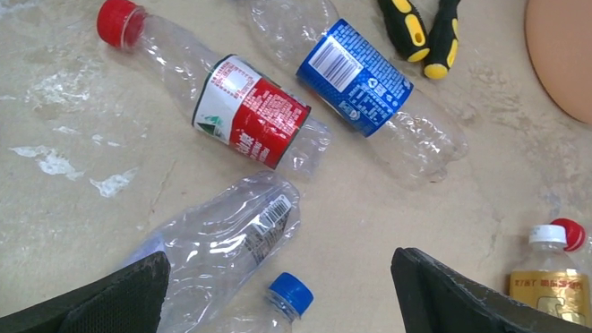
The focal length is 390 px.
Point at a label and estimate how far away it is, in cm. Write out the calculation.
Location: (345, 70)
Opposite edges: (317, 45), (394, 113)
Apparent span = sqrt((394 - 317)^2 + (113 - 45)^2) = 103 px
True span: about 7.5 cm
Depth = focal length * true span / apparent span = 390 * 7.5 / 103 = 28.4 cm
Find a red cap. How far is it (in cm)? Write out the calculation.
Location: (574, 229)
Opposite edges: (563, 218), (578, 247)
Apparent span = sqrt((578 - 563)^2 + (247 - 218)^2) = 33 px
True span: about 3.1 cm
Depth = focal length * true span / apparent span = 390 * 3.1 / 33 = 36.6 cm
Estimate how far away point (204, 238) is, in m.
0.243
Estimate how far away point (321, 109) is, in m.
0.328
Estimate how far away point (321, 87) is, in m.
0.294
